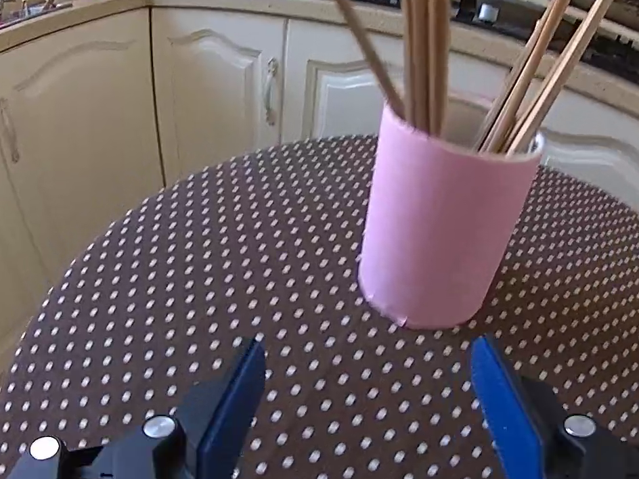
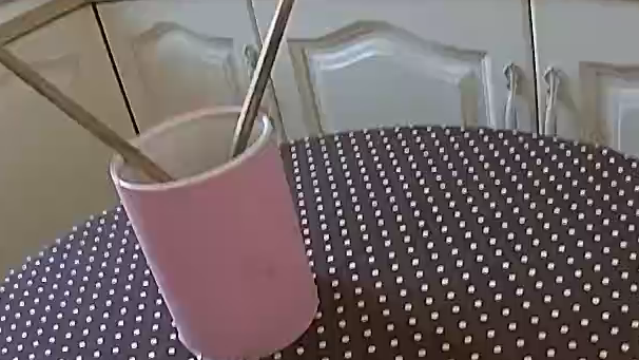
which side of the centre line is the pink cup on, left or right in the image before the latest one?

right

